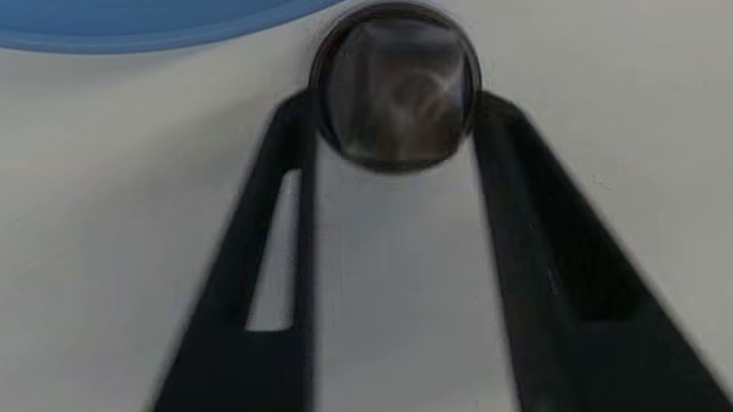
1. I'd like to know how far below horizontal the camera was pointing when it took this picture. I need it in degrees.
Around 69 degrees.
